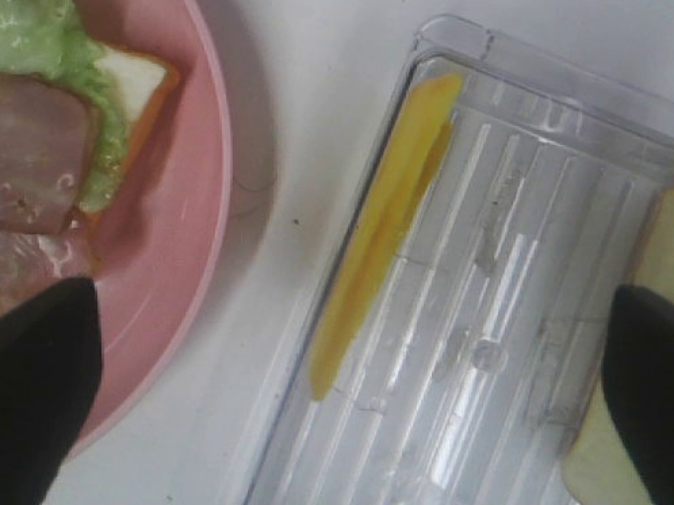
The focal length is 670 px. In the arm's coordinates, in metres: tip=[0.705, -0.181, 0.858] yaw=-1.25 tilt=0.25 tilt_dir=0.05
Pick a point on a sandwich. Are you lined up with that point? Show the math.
Sandwich: at (41, 111)
Spot straight below the gripper: (340, 250)
Error right in the image ≈ -0.083 m
Error up in the image ≈ 0.034 m
Image right, in the arm's axes = (cos(yaw), sin(yaw)) = (cos(-1.25), sin(-1.25)) = (0.315, -0.949)
Image up, in the arm's axes = (-sin(yaw), cos(yaw)) = (0.949, 0.315)
Move = error right · image right + error up · image up = -0.083 · (0.315, -0.949) + 0.034 · (0.949, 0.315) = (0.006, 0.089) m
New position = tip + move = (0.705, -0.181) + (0.006, 0.089) = (0.711, -0.092) m
Length of the move = √(0.006² + 0.089²) = 0.089 m
Lined up (within 0.02 m)? 0.089 ≥ 0.02, so no
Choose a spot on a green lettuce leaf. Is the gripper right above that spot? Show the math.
Green lettuce leaf: at (2, 14)
Spot straight below the gripper: (340, 250)
Error right in the image ≈ -0.096 m
Error up in the image ≈ 0.061 m
Image right, in the arm's axes = (cos(yaw), sin(yaw)) = (cos(-1.25), sin(-1.25)) = (0.315, -0.949)
Image up, in the arm's axes = (-sin(yaw), cos(yaw)) = (0.949, 0.315)
Move = error right · image right + error up · image up = -0.096 · (0.315, -0.949) + 0.061 · (0.949, 0.315) = (0.028, 0.110) m
New position = tip + move = (0.705, -0.181) + (0.028, 0.110) = (0.733, -0.071) m
Length of the move = √(0.028² + 0.110²) = 0.114 m
Lined up (within 0.02 m)? 0.114 ≥ 0.02, so no
